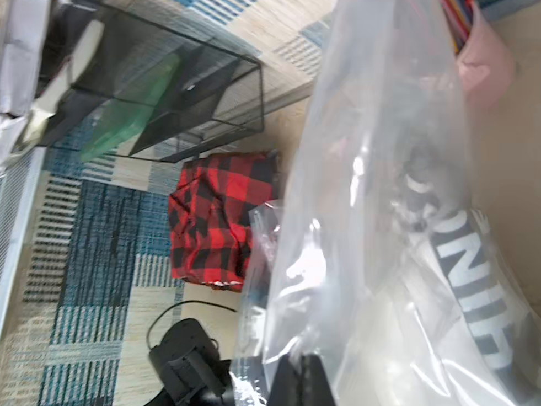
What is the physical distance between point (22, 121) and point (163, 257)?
0.54 m

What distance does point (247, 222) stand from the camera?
0.64 metres

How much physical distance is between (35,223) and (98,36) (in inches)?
17.93

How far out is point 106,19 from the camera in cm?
50.7

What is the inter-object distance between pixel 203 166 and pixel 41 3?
348mm

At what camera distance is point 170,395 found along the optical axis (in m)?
0.48

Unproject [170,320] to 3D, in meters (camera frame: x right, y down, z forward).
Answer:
(-0.244, 0.268, 0.975)

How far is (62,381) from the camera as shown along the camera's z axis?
82.3 cm

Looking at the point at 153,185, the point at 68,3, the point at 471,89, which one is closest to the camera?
the point at 471,89

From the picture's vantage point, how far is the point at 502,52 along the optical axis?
37.1 centimetres

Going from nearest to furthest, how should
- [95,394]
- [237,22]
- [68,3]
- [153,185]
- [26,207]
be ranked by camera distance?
[68,3] → [237,22] → [26,207] → [95,394] → [153,185]

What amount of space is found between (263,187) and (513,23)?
417 mm

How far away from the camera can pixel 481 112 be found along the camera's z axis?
42.7 centimetres

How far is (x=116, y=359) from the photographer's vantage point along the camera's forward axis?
2.913ft

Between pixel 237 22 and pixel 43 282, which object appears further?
pixel 43 282

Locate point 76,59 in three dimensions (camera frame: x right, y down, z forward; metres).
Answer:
(-0.251, -0.176, 0.492)

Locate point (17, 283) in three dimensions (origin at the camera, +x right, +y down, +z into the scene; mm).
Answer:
(-492, 143, 785)

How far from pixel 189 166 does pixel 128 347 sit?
41.8cm

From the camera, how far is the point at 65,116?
56.0cm

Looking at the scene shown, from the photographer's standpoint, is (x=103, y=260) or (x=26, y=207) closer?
(x=26, y=207)

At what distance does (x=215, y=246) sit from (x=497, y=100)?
51.0 centimetres

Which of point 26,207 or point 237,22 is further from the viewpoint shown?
point 26,207

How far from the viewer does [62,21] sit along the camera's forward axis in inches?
20.08
